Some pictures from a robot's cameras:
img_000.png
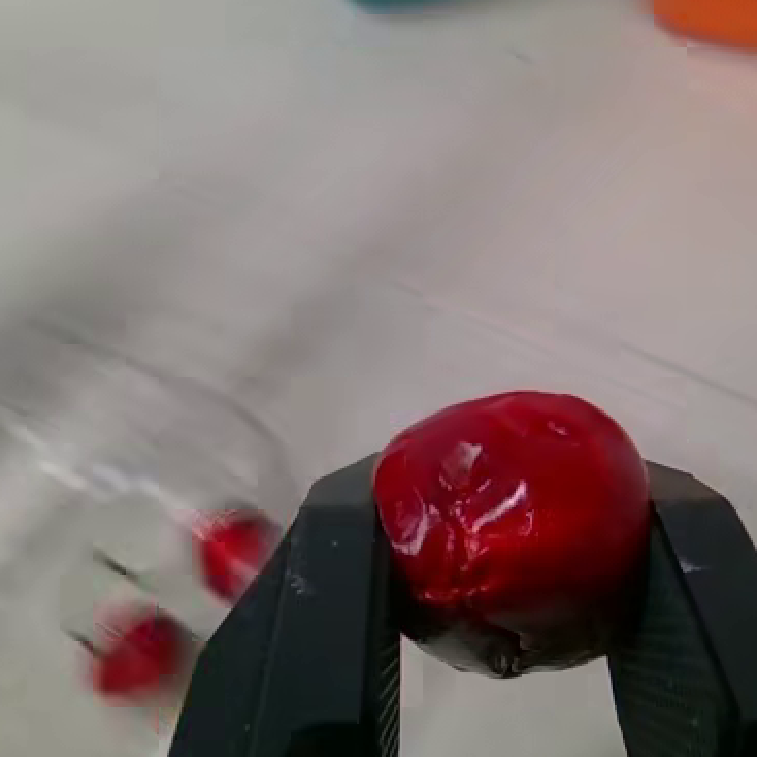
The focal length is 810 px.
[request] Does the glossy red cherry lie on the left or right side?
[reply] left
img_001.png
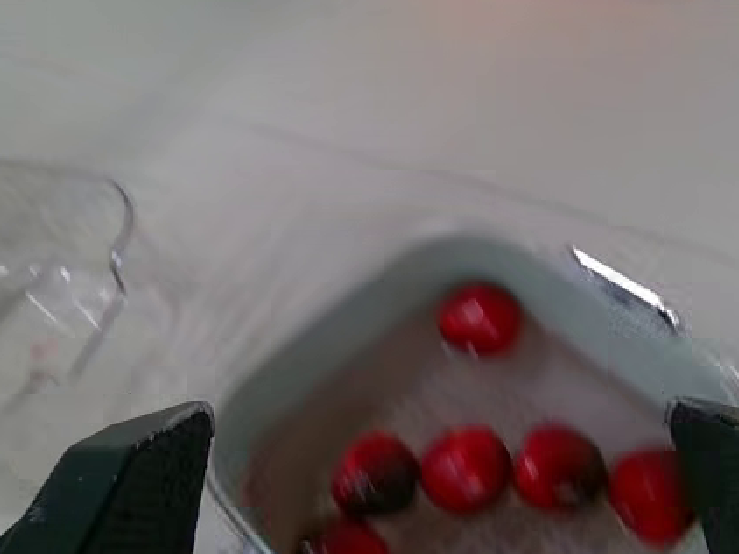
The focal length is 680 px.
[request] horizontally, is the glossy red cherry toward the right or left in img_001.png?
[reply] right
